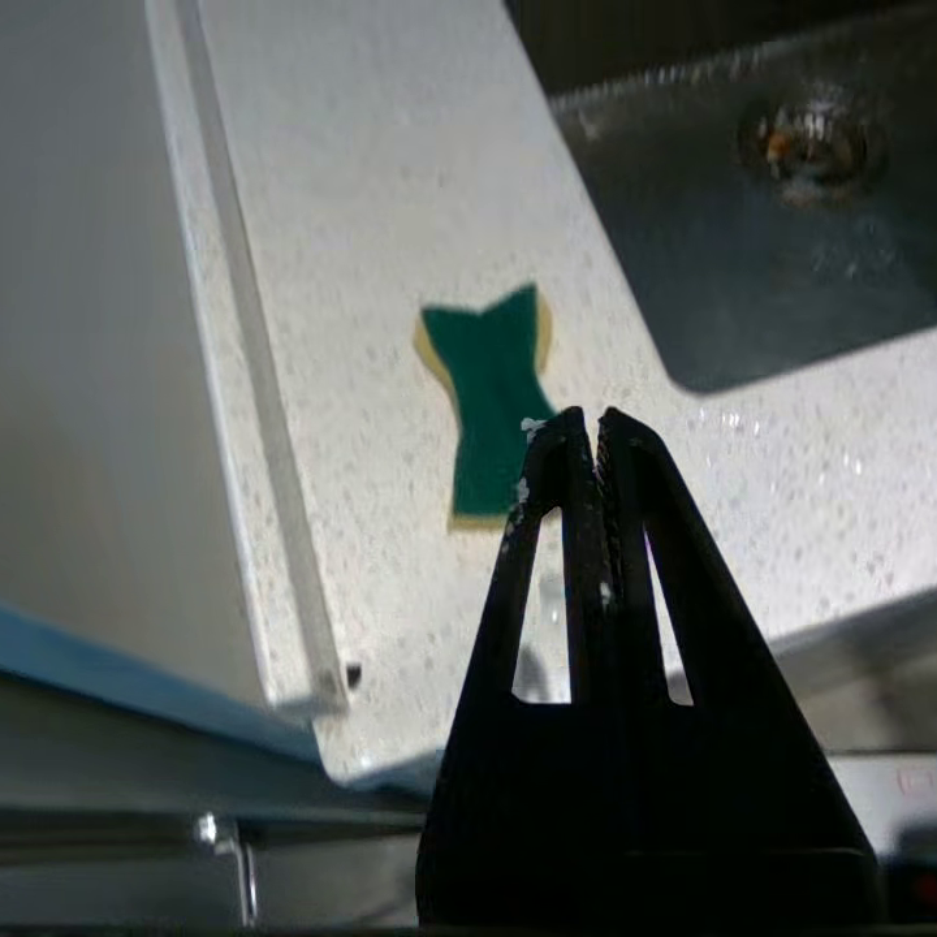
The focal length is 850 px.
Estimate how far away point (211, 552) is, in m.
0.258
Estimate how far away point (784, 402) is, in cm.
33.9
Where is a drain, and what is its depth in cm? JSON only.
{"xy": [811, 147], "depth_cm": 67.8}
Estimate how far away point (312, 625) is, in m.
0.289
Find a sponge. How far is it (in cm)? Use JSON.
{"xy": [482, 349], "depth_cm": 35.9}
